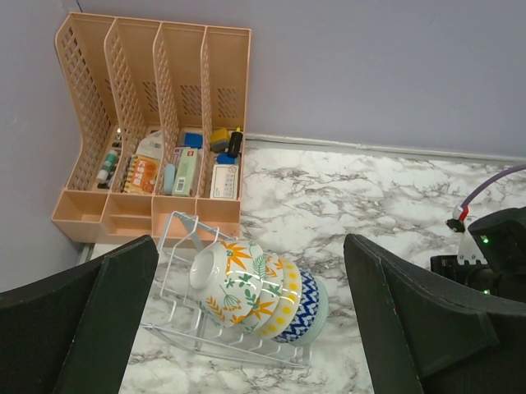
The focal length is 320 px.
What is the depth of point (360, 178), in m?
0.77
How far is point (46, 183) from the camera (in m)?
0.53
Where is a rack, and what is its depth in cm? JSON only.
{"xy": [141, 77], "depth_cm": 67.8}
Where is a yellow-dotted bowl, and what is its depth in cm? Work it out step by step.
Position in the image: (288, 307)
Endpoints: (269, 338), (296, 266)
Apparent span = √((296 - 269)² + (338 - 266)²) = 77 px
Physical span ≈ 10.2 cm
Depth = focal length · physical span / apparent span = 320 · 10.2 / 77 = 42.4 cm
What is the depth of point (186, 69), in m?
0.66
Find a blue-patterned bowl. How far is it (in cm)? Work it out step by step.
Position in the image: (304, 319)
Endpoints: (288, 342), (313, 277)
Apparent span = √((313 - 288)² + (342 - 277)²) = 70 px
Physical span ≈ 9.8 cm
Depth = focal length · physical span / apparent span = 320 · 9.8 / 70 = 44.8 cm
